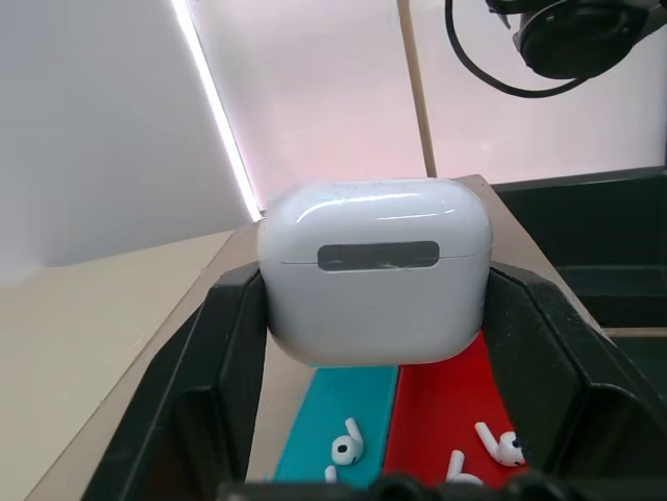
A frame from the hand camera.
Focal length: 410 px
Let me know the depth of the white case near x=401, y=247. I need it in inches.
3.3 inches.
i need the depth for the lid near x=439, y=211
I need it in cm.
8.3 centimeters.
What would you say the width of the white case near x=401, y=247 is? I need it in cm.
4.8 centimeters.
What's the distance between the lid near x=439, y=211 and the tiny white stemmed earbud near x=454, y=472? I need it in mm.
167 millimeters.
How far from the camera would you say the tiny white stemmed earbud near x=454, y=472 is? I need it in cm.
19.8 centimeters.
